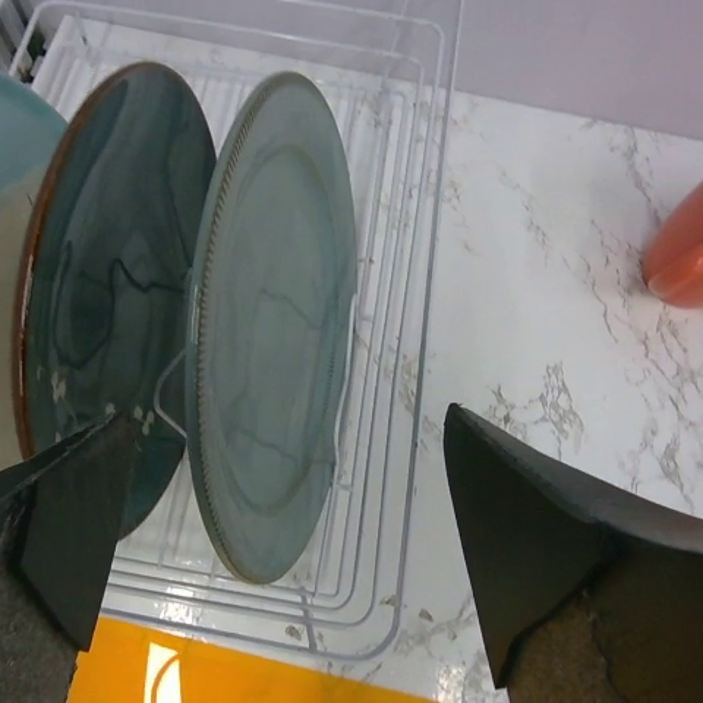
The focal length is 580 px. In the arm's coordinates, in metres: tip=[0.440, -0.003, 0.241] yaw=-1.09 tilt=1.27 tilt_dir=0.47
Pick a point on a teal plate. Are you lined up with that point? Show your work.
Teal plate: pixel (107, 257)
Spot straight below the gripper: (281, 497)
Offset right in the image ≈ -0.068 m
Offset up in the image ≈ 0.076 m
Image right, in the arm's axes = (cos(yaw), sin(yaw)) = (cos(-1.09), sin(-1.09)) = (0.462, -0.887)
Image up, in the arm's axes = (-sin(yaw), cos(yaw)) = (0.887, 0.462)
Move = offset right × image right + offset up × image up = -0.068 × (0.462, -0.887) + 0.076 × (0.887, 0.462) = (0.036, 0.095) m
Goal = tip + move = (0.440, -0.003) + (0.036, 0.095) = (0.476, 0.092) m
Length of the move = √(0.036² + 0.095²) = 0.102 m
Lined up (within 0.02 m)? 0.102 ≥ 0.02, so no
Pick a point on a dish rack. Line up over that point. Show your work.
Dish rack: pixel (381, 65)
Spot straight below the gripper: (281, 497)
Offset right in the image ≈ 0.079 m
Offset up in the image ≈ 0.348 m
Image right, in the arm's axes = (cos(yaw), sin(yaw)) = (cos(-1.09), sin(-1.09)) = (0.462, -0.887)
Image up, in the arm's axes = (-sin(yaw), cos(yaw)) = (0.887, 0.462)
Move = offset right × image right + offset up × image up = 0.079 × (0.462, -0.887) + 0.348 × (0.887, 0.462) = (0.345, 0.091) m
Goal = tip + move = (0.440, -0.003) + (0.345, 0.091) = (0.785, 0.088) m
Length of the move = √(0.345² + 0.091²) = 0.357 m
Lined up before moving (within 0.02 m)? 0.357 ≥ 0.02, so no
